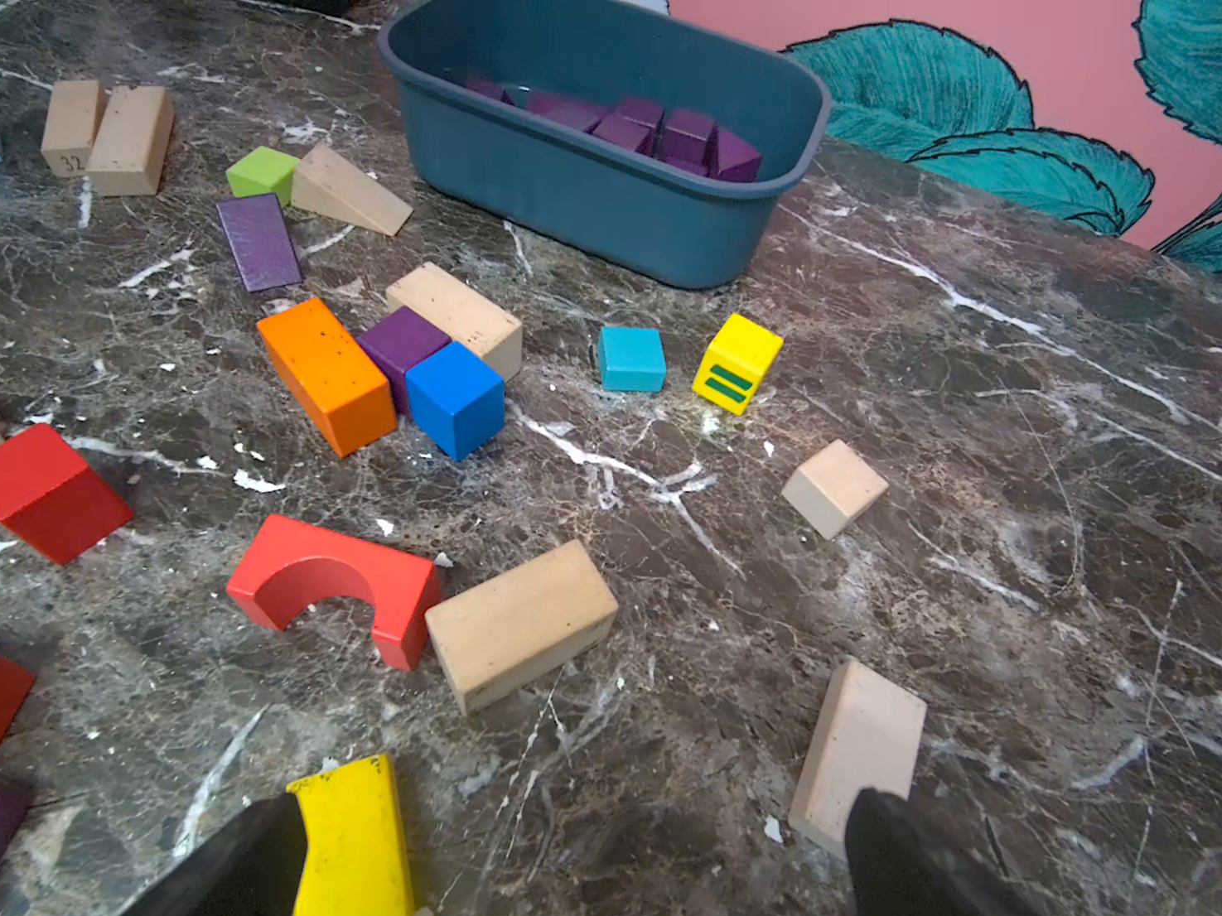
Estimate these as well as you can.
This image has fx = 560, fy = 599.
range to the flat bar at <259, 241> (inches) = 11.2
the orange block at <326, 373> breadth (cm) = 3.3
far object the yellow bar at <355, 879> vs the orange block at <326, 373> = orange block
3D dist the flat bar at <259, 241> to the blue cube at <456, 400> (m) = 0.152
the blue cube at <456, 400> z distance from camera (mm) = 229
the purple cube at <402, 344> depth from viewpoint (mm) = 243
